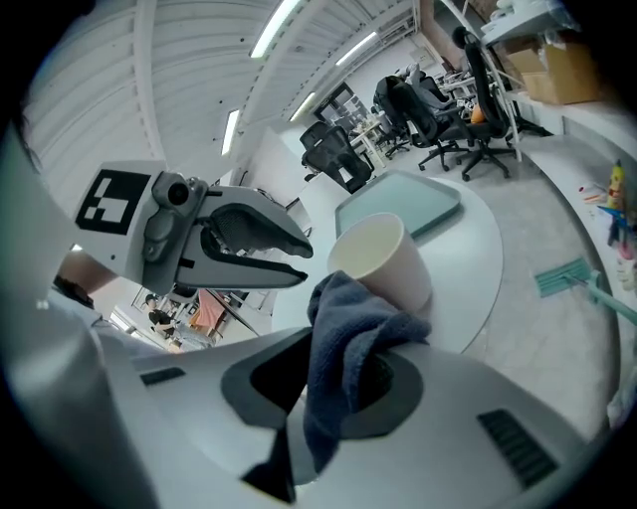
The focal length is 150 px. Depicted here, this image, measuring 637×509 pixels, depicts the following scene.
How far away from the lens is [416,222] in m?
0.224

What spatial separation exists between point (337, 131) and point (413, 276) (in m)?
1.563

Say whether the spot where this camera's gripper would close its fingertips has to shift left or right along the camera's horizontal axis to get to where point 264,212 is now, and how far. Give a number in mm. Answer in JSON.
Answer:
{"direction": "left", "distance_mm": 44}

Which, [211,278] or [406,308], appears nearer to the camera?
[211,278]

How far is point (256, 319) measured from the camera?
1.919 m

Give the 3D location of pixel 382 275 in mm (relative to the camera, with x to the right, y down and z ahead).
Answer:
(45, 18, 110)

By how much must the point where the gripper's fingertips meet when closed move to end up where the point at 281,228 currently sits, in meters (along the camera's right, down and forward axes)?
(-0.029, -0.074, 0.015)

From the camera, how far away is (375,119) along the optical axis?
248.0cm

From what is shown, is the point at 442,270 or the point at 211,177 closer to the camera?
the point at 442,270

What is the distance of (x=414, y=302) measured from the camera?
0.130 metres

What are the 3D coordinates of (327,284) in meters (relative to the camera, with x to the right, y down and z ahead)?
(0.003, 0.025, 0.118)

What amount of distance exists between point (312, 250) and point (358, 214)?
0.298 metres

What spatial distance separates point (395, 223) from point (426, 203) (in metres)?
0.174

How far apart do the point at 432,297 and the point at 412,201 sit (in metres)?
0.207

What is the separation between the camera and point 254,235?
141 millimetres

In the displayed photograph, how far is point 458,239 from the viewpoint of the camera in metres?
0.155

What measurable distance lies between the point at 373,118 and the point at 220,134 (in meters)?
3.276

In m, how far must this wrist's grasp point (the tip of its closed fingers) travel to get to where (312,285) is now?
0.211

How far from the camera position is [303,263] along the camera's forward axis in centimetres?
42.7

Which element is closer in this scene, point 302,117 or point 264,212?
point 264,212

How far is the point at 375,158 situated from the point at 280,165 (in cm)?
282.5

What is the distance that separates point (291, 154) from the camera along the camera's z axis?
3.764 metres

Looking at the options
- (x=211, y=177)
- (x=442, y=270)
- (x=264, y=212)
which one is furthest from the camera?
(x=211, y=177)

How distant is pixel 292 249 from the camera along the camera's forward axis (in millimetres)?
129

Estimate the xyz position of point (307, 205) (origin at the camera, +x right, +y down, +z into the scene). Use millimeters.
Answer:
(-70, -197, 599)

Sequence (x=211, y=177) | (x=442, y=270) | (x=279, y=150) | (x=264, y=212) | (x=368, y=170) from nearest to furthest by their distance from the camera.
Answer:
(x=264, y=212), (x=442, y=270), (x=368, y=170), (x=211, y=177), (x=279, y=150)
